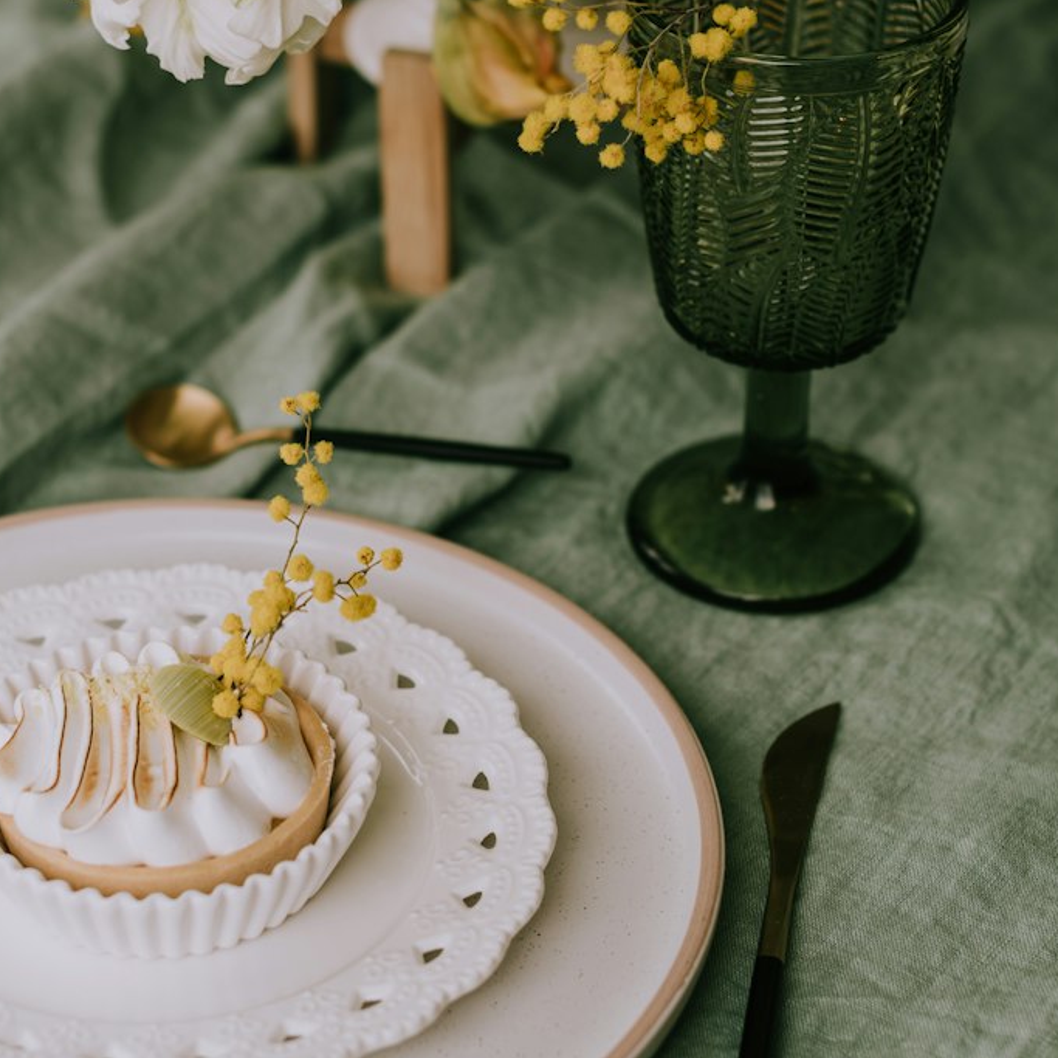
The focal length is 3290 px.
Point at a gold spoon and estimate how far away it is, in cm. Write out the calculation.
Pixel: (217, 436)
Opposite edges: (124, 422), (566, 459)
Size in the image = sqrt((566 - 124)**2 + (459 - 422)**2) = 444 px
Real size ~ 13.4 cm
Depth = focal length * real size / size in the image = 3290 * 13.4 / 444 = 99.3 cm
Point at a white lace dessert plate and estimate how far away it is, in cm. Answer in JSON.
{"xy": [115, 1012], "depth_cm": 75.2}
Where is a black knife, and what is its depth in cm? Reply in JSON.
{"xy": [770, 968], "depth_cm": 77.8}
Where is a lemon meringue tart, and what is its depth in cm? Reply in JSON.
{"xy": [151, 783], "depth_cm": 76.5}
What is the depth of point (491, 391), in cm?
100.1
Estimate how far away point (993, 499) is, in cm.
95.3
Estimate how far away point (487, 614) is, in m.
0.876
